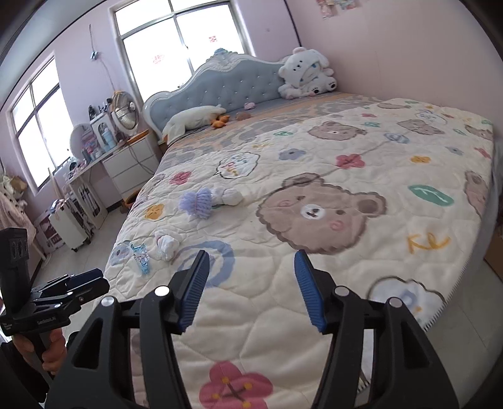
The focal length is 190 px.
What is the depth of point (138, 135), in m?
1.62
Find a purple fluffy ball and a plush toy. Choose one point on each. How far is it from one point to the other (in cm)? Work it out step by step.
Purple fluffy ball: pixel (194, 203), depth ≈ 38.5 cm
Plush toy: pixel (306, 73), depth ≈ 165.6 cm
Difference in the image plane ≈ 155.8 cm
Depth difference = 165.6 - 38.5 = 127.1 cm
Total distance = √(difference in the image plane² + depth difference²) = √(155.8² + 127.1²) = 201.1 cm
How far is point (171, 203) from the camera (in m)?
0.50
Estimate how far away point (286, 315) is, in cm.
19.6
